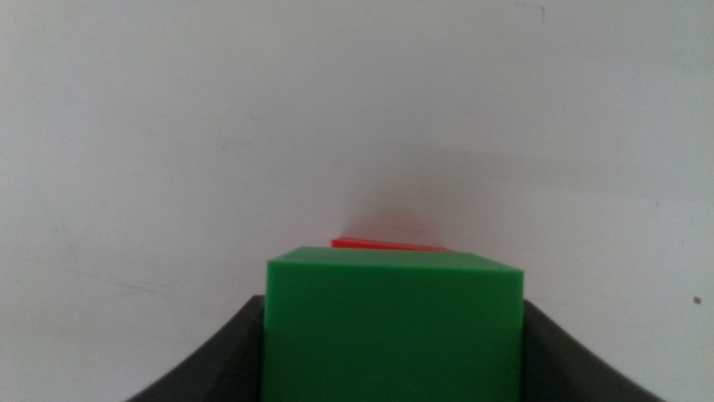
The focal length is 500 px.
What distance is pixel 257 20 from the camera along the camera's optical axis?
0.762 feet

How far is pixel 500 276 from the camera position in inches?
4.35

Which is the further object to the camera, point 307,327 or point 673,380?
point 673,380

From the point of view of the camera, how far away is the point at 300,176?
23.0cm

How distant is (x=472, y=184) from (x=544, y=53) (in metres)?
0.070

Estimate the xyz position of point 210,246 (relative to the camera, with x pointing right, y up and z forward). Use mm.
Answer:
(-67, -21, 231)

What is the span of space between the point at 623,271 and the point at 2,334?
0.931 ft

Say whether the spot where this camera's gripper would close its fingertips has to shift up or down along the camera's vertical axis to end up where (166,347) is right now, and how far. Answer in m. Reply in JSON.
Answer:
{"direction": "down", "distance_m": 0.035}

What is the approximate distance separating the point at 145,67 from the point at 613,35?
0.216m

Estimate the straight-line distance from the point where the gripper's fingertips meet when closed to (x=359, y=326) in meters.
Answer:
0.014

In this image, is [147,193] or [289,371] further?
[147,193]

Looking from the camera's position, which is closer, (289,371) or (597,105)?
(289,371)

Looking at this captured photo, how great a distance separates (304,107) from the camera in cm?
23.1

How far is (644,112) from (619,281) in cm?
7.9

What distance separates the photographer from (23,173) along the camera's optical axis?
233mm

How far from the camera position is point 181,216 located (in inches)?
9.14

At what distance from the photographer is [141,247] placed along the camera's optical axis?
0.232m

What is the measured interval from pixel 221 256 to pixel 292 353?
0.438 feet

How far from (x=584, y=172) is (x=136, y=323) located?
215mm

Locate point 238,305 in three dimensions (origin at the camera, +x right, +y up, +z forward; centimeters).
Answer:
(-5.4, -4.8, 23.0)

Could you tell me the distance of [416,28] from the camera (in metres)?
0.233

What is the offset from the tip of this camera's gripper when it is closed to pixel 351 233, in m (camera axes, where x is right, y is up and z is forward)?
(-0.009, 0.016, 0.111)

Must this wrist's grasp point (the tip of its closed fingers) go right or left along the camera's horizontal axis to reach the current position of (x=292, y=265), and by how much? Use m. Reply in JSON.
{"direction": "left", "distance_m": 0.020}

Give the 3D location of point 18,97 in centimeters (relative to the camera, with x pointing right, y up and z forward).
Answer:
(-15.5, 4.7, 23.2)

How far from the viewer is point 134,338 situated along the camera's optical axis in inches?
9.05
